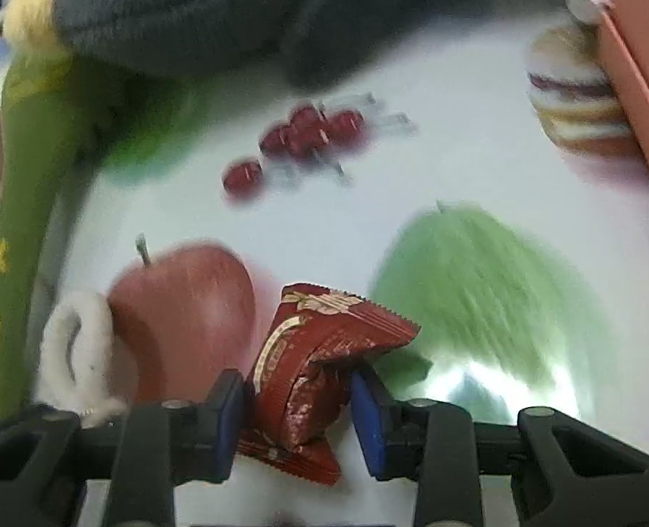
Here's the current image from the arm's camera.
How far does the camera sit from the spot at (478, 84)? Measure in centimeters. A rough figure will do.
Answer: 23 centimeters
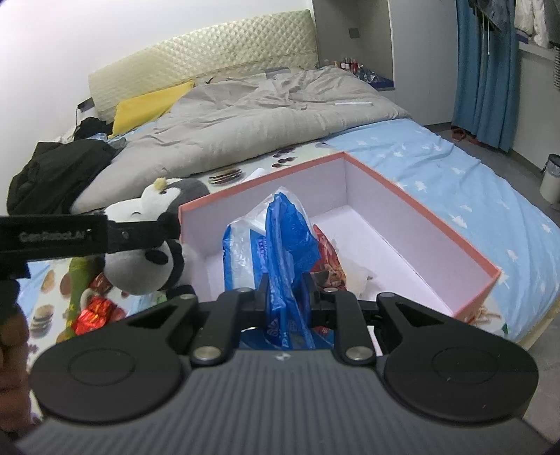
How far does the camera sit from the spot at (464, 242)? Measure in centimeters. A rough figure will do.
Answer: 24 centimeters
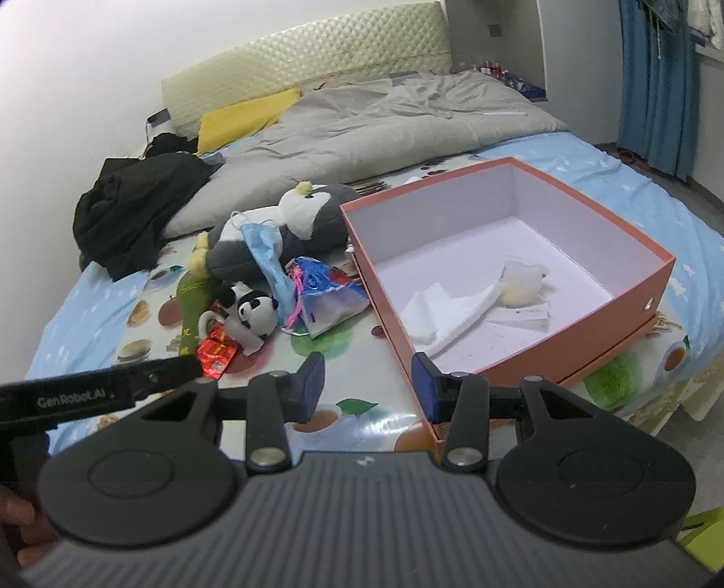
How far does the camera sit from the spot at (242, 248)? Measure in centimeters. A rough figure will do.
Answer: 52 centimeters
